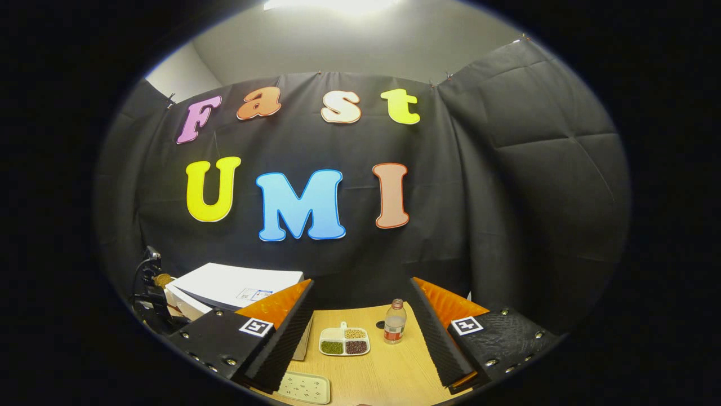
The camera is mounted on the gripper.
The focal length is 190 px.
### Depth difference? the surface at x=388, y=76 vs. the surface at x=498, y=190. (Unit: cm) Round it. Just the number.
23

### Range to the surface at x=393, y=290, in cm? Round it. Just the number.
74

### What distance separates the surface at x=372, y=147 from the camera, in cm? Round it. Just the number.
74

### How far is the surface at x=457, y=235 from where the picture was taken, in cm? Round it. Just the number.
71

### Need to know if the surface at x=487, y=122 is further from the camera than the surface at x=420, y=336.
Yes.

